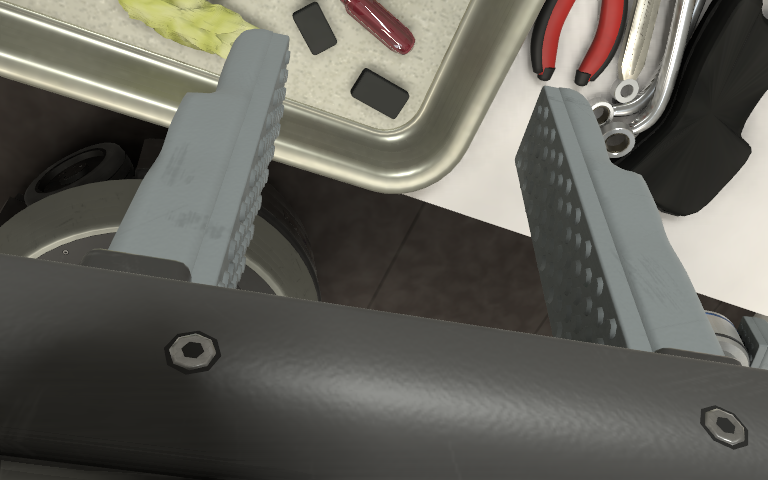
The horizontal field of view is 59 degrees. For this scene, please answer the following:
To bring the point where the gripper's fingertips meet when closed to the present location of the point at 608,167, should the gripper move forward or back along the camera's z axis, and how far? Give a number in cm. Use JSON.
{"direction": "back", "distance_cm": 2.7}

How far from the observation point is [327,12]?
359 mm

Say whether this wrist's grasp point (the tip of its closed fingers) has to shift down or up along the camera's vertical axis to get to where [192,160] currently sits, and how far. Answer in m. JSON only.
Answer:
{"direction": "down", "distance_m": 0.019}

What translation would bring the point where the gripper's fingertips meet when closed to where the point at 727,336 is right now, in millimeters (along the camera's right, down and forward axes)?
(134, 70, 129)

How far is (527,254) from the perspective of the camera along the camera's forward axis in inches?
56.36

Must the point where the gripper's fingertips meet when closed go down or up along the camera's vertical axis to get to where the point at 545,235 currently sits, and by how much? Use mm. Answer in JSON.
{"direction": "down", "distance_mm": 30}

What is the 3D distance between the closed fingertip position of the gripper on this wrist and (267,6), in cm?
23.0

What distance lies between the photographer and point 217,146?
0.105m

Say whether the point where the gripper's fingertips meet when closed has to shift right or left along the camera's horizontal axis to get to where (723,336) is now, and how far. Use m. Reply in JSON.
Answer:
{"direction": "right", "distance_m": 0.133}

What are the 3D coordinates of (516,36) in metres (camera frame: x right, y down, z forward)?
(0.069, -0.106, 0.357)

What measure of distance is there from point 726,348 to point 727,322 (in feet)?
0.050

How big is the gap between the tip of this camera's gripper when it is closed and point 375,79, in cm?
23.3

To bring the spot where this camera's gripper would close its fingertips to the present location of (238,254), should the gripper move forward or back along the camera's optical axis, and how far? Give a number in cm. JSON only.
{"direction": "back", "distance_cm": 4.9}

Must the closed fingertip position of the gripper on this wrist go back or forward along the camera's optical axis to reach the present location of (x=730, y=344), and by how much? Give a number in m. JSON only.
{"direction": "forward", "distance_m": 0.128}

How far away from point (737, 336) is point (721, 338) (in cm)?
1.2

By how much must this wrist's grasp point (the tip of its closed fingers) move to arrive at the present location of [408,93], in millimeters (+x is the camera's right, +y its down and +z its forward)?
(8, -52, 237)

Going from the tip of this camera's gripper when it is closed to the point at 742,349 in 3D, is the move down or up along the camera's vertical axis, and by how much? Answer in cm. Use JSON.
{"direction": "down", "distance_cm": 7.5}

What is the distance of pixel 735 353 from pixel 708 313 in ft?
0.063

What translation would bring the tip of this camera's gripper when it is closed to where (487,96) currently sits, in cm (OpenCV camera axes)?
(5.1, -4.8, 22.2)

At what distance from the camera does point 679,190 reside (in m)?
0.442
